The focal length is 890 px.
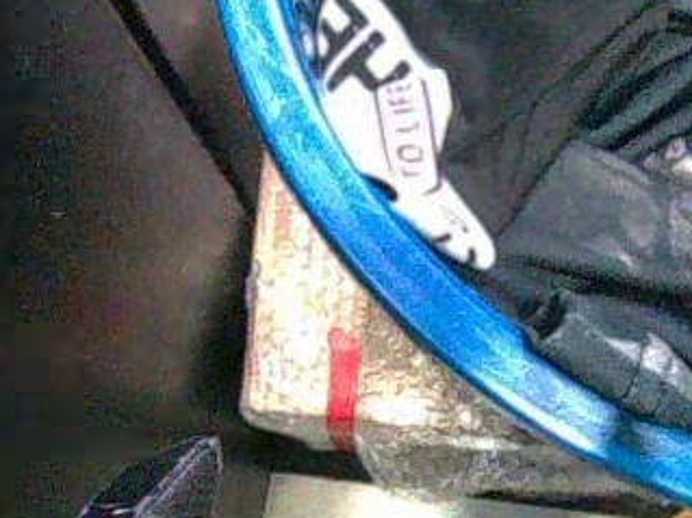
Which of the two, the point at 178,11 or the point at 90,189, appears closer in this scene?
the point at 90,189

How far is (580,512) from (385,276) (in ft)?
1.791

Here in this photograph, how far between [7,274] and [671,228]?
18.0 cm

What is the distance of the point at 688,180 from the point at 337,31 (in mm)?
90

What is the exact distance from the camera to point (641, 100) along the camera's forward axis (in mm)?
195

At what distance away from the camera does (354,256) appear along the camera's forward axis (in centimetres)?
18.6

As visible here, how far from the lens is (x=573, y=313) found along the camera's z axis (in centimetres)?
17.9

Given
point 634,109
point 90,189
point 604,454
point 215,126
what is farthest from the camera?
point 215,126

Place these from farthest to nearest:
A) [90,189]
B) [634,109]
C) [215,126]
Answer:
[215,126], [90,189], [634,109]

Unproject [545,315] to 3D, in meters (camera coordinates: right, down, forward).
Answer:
(0.042, 0.012, 0.183)

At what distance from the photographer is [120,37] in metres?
0.321

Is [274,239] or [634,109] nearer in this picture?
[634,109]

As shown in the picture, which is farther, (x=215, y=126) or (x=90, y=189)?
(x=215, y=126)

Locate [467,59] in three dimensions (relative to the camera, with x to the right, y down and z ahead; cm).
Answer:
(2.9, -4.7, 21.4)

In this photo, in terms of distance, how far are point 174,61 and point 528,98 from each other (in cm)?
20.8

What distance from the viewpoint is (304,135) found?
193mm

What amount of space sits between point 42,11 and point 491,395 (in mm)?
179

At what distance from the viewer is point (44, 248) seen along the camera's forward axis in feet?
0.903

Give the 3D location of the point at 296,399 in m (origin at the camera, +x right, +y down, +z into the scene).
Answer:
(-0.025, 0.071, 0.429)

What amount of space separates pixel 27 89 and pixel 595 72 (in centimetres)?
16.0

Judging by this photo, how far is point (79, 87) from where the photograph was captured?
293mm

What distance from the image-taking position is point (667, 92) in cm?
19.4

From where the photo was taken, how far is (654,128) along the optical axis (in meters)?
0.196
